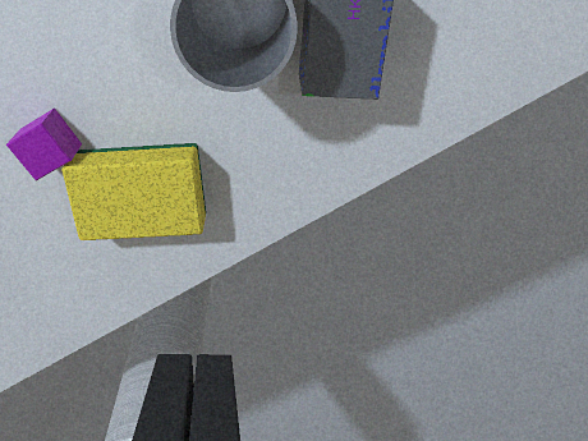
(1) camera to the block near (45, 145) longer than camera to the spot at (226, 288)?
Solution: no
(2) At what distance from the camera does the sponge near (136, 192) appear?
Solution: around 17.6 inches
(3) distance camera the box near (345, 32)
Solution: around 15.1 inches
